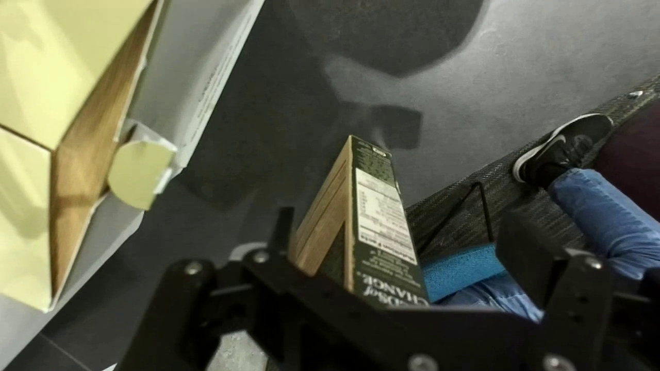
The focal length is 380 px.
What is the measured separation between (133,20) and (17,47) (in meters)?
0.038

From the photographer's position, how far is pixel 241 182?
30.2cm

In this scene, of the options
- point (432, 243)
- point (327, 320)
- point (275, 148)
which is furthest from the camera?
point (432, 243)

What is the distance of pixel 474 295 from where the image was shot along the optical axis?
3.077 ft

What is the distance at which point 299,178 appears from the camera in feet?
0.977

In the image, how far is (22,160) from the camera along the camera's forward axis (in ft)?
0.424

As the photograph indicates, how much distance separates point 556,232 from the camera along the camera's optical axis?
1.370 m

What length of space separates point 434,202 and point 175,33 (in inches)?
47.73

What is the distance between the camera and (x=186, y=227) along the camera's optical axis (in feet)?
1.059

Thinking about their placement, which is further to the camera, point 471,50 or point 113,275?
point 113,275

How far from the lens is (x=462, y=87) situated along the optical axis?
0.263 m

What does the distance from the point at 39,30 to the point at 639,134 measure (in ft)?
4.598

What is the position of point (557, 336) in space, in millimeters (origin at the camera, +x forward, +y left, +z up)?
(76, -46, -31)

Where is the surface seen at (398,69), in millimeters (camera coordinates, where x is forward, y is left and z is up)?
(259, -47, 80)

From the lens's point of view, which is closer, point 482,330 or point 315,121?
point 482,330

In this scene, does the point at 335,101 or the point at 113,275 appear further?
the point at 113,275

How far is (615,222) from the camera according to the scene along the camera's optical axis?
0.855 metres

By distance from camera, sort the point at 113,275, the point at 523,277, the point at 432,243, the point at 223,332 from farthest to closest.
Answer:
the point at 432,243 → the point at 113,275 → the point at 523,277 → the point at 223,332

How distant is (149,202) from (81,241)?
0.094 feet

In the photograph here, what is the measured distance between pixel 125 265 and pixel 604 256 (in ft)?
3.174

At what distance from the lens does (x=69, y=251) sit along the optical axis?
148 millimetres

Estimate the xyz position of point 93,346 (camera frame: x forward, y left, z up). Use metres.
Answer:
(0.390, 0.245, -0.166)

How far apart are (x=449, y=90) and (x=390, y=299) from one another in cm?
17.9
